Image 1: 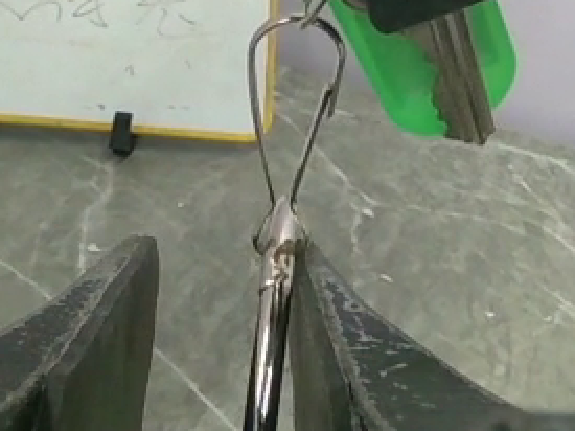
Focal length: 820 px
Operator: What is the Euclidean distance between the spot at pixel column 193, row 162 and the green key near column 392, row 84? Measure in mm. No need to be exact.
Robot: 511 mm.
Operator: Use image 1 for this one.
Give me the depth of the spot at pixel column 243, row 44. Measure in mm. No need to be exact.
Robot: 654 mm.
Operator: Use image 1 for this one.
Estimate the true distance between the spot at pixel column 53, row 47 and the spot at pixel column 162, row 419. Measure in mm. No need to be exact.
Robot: 341 mm.
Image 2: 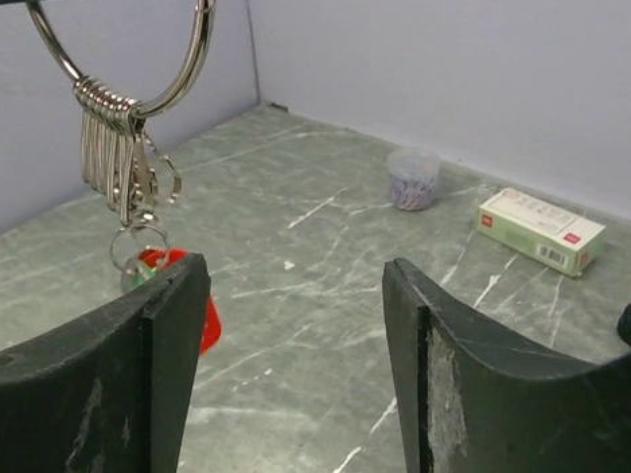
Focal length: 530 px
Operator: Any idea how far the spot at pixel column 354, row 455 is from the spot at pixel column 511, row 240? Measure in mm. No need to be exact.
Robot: 282 mm.
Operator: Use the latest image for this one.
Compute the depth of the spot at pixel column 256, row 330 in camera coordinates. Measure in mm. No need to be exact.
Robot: 493 mm.
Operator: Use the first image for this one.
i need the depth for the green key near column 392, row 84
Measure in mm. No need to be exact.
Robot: 125 mm.
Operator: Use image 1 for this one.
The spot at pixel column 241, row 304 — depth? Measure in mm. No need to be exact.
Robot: 493 mm.
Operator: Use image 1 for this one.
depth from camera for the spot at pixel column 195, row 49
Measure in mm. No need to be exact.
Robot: 647 mm.
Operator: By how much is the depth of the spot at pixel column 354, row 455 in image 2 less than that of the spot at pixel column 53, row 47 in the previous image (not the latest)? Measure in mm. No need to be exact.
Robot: 239 mm.
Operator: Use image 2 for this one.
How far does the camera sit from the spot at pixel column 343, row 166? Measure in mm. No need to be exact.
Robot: 713 mm.
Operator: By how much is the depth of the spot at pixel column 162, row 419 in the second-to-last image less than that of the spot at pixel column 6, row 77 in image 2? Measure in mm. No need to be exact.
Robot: 185 mm.
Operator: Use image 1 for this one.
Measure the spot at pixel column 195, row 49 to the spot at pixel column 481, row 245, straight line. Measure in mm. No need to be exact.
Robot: 269 mm.
